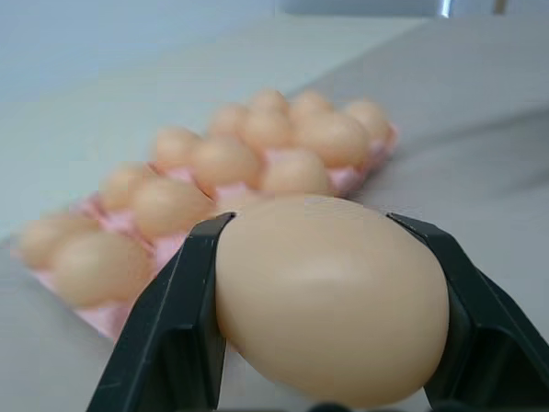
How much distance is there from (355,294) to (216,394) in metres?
0.032

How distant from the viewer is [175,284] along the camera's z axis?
6.7 cm

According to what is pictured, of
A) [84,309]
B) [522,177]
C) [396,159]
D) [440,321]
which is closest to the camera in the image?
[440,321]

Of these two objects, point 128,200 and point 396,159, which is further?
point 396,159

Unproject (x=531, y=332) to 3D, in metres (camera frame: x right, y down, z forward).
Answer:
(0.044, 0.022, 0.061)

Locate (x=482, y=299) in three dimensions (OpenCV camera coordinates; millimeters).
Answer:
(37, 17, 65)

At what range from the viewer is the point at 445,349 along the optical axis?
66 millimetres

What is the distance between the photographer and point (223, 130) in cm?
27.1

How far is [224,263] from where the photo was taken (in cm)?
7.0

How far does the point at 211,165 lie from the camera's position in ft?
0.712

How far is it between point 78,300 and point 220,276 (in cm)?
12.4

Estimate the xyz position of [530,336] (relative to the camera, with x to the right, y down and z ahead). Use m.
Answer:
(0.043, 0.022, 0.060)

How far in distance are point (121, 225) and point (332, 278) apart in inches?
6.49

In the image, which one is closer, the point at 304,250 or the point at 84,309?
the point at 304,250

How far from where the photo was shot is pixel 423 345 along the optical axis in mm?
63

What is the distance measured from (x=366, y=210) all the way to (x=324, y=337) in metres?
0.029

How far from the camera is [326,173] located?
0.667 feet

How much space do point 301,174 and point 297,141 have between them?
47 mm

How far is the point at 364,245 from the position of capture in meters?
0.067

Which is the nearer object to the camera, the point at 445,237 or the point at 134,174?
the point at 445,237

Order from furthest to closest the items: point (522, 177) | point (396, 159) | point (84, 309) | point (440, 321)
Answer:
1. point (396, 159)
2. point (522, 177)
3. point (84, 309)
4. point (440, 321)

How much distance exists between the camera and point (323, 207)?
3.00 inches
